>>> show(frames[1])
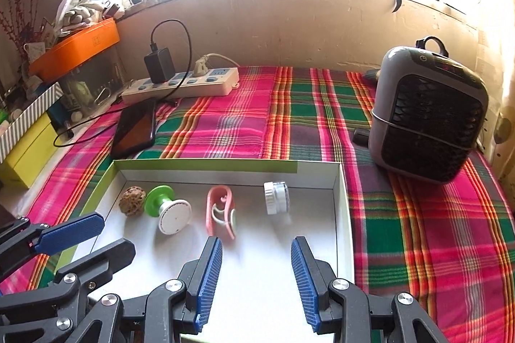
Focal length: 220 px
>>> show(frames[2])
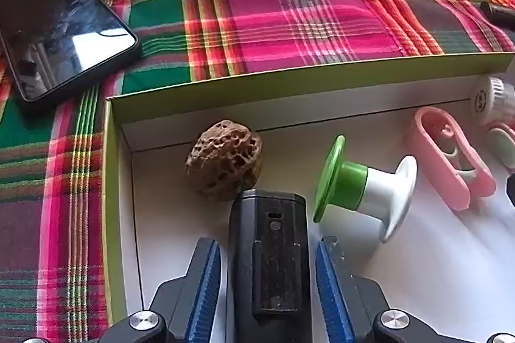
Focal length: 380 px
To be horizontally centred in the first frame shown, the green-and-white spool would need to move right.
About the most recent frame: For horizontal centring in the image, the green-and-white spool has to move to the left.
